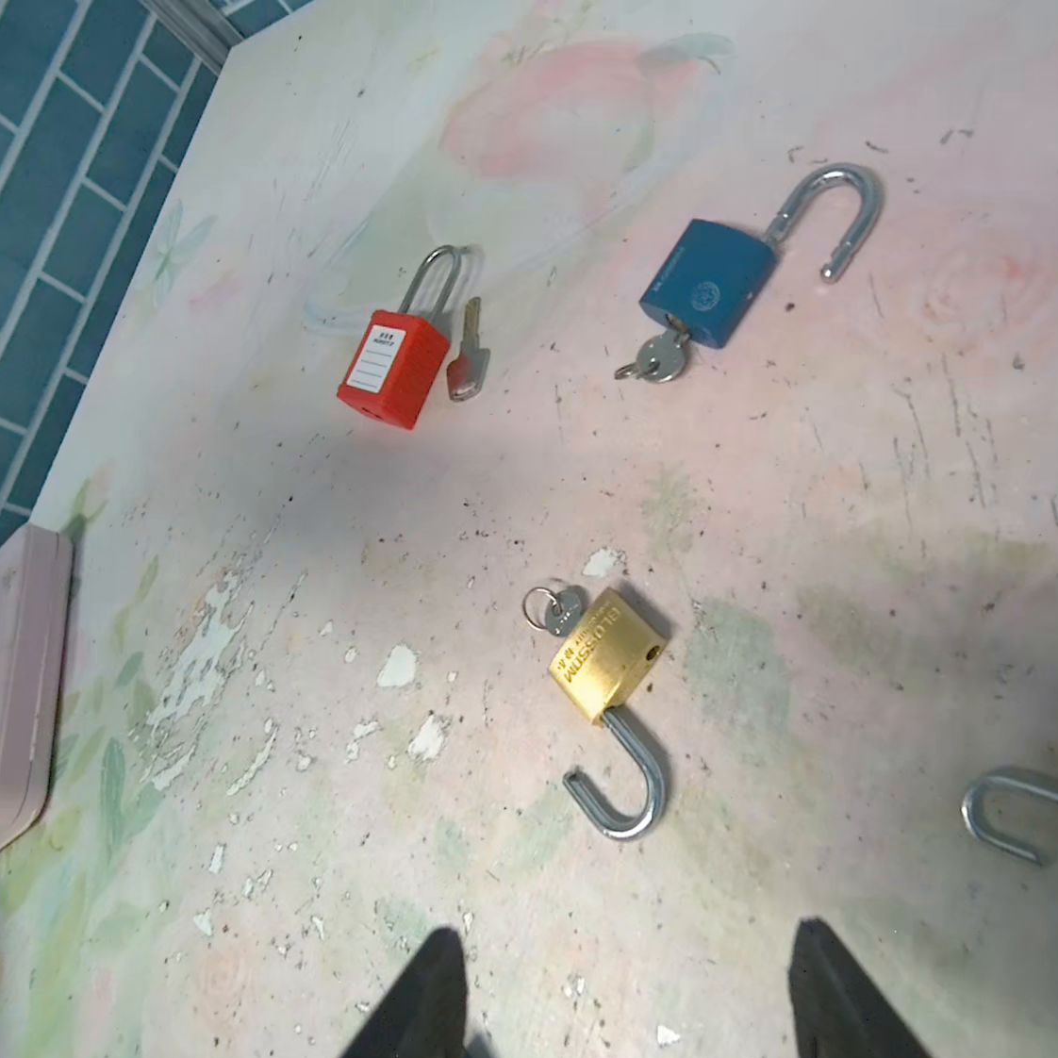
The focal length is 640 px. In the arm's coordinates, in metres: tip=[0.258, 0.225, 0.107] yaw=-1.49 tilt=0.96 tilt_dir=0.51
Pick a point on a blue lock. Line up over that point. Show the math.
Blue lock: pixel (719, 265)
Spot straight below the gripper: (791, 913)
Error right in the image ≈ 0.002 m
Error up in the image ≈ 0.194 m
Image right, in the arm's axes = (cos(yaw), sin(yaw)) = (cos(-1.49), sin(-1.49)) = (0.081, -0.997)
Image up, in the arm's axes = (-sin(yaw), cos(yaw)) = (0.997, 0.081)
Move = error right × image right + error up × image up = 0.002 × (0.081, -0.997) + 0.194 × (0.997, 0.081) = (0.194, 0.014) m
Goal = tip + move = (0.258, 0.225) + (0.194, 0.014) = (0.452, 0.239) m
Distance to move = √(0.194² + 0.014²) = 0.195 m
Lined up before moving (within 0.02 m)? 0.195 ≥ 0.02, so no
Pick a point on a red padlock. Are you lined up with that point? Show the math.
Red padlock: pixel (386, 387)
Spot straight below the gripper: (791, 913)
Error right in the image ≈ -0.157 m
Error up in the image ≈ 0.202 m
Image right, in the arm's axes = (cos(yaw), sin(yaw)) = (cos(-1.49), sin(-1.49)) = (0.081, -0.997)
Image up, in the arm's axes = (-sin(yaw), cos(yaw)) = (0.997, 0.081)
Move = error right × image right + error up × image up = -0.157 × (0.081, -0.997) + 0.202 × (0.997, 0.081) = (0.189, 0.173) m
Goal = tip + move = (0.258, 0.225) + (0.189, 0.173) = (0.447, 0.398) m
Distance to move = √(0.189² + 0.173²) = 0.256 m
Lined up (within 0.02 m)? 0.256 ≥ 0.02, so no
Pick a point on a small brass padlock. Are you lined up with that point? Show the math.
Small brass padlock: pixel (612, 646)
Spot straight below the gripper: (791, 913)
Error right in the image ≈ -0.046 m
Error up in the image ≈ 0.073 m
Image right, in the arm's axes = (cos(yaw), sin(yaw)) = (cos(-1.49), sin(-1.49)) = (0.081, -0.997)
Image up, in the arm's axes = (-sin(yaw), cos(yaw)) = (0.997, 0.081)
Move = error right × image right + error up × image up = -0.046 × (0.081, -0.997) + 0.073 × (0.997, 0.081) = (0.069, 0.052) m
Goal = tip + move = (0.258, 0.225) + (0.069, 0.052) = (0.327, 0.277) m
Distance to move = √(0.069² + 0.052²) = 0.086 m
Lined up (within 0.02 m)? 0.086 ≥ 0.02, so no
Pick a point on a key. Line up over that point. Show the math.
Key: pixel (467, 367)
Spot straight below the gripper: (791, 913)
Error right in the image ≈ -0.125 m
Error up in the image ≈ 0.212 m
Image right, in the arm's axes = (cos(yaw), sin(yaw)) = (cos(-1.49), sin(-1.49)) = (0.081, -0.997)
Image up, in the arm's axes = (-sin(yaw), cos(yaw)) = (0.997, 0.081)
Move = error right × image right + error up × image up = -0.125 × (0.081, -0.997) + 0.212 × (0.997, 0.081) = (0.201, 0.142) m
Goal = tip + move = (0.258, 0.225) + (0.201, 0.142) = (0.459, 0.367) m
Distance to move = √(0.201² + 0.142²) = 0.246 m
Lined up before moving (within 0.02 m)? 0.246 ≥ 0.02, so no
